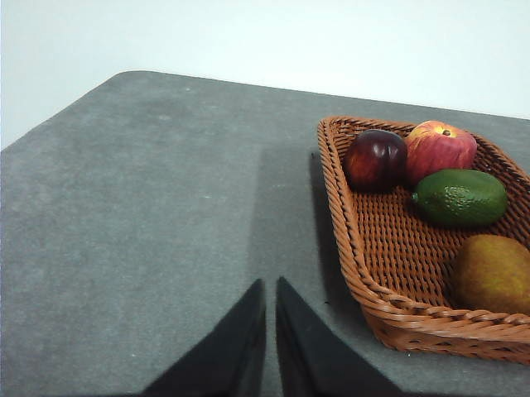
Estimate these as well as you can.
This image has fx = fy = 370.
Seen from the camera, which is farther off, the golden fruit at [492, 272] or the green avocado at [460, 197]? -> the green avocado
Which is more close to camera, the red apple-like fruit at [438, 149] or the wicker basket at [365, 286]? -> the wicker basket
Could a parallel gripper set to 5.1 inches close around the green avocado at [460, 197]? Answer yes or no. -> yes
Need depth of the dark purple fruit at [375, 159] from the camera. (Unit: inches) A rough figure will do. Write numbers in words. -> fourteen inches
